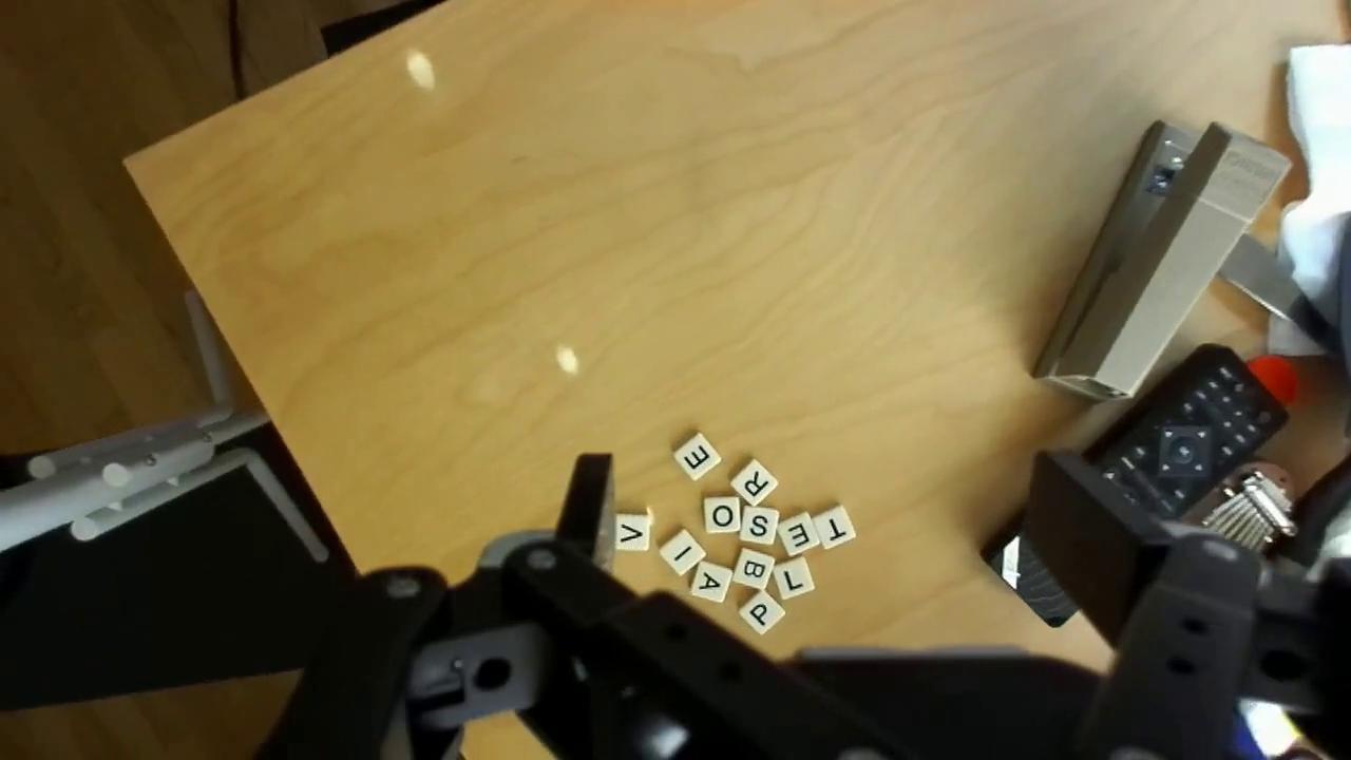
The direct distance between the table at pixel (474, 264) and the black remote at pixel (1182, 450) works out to 36 cm.
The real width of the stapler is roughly 6 cm.
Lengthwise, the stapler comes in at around 14 cm.
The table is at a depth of 39 cm.
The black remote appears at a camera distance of 38 cm.
